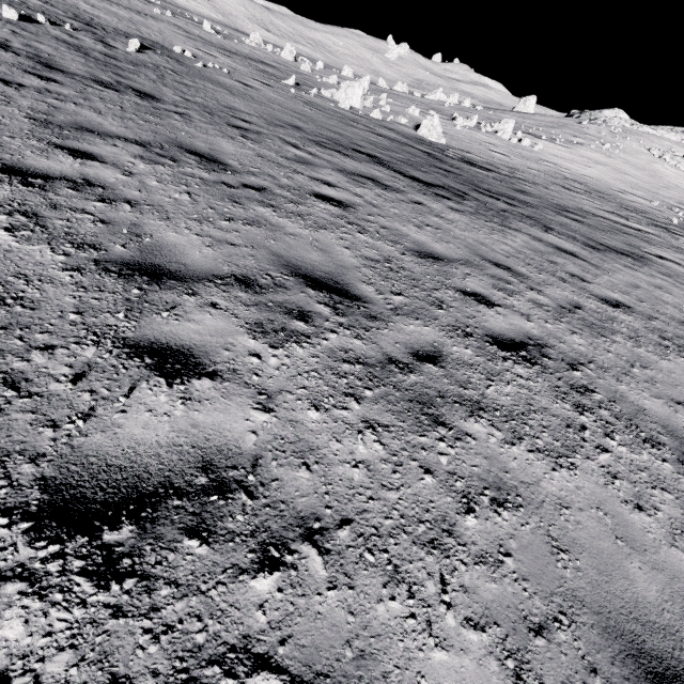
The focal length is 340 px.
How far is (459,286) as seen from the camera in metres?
5.02

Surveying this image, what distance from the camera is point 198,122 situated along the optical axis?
25.1ft

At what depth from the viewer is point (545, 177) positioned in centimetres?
2153

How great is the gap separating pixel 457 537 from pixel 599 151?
5101cm

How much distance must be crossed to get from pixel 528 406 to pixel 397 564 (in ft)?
7.11

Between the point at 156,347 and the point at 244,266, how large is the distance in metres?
1.49

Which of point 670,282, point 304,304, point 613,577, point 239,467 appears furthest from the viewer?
point 670,282

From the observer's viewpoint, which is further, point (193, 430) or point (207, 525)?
point (193, 430)

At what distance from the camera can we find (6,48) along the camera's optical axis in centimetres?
754

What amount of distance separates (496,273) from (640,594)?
15.8 ft

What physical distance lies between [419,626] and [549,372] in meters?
3.20

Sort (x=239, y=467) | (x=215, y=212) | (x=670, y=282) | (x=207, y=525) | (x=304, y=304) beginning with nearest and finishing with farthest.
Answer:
(x=207, y=525) → (x=239, y=467) → (x=304, y=304) → (x=215, y=212) → (x=670, y=282)

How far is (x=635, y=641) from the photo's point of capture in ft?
6.30

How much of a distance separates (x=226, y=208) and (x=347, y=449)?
380 cm

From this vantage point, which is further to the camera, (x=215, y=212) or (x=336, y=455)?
(x=215, y=212)

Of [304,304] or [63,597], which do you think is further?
[304,304]

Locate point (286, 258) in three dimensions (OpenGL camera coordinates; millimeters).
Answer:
(-661, 1007, -4105)

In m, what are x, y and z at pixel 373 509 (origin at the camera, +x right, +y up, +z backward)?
(0.19, -1.00, -2.05)

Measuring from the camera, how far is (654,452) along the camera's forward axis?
11.0 feet

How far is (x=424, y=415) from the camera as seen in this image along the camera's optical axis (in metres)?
2.79

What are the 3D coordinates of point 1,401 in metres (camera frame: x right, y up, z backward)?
(-1.87, -0.33, -1.88)

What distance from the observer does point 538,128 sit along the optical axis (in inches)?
1550

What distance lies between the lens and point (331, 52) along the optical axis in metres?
75.1
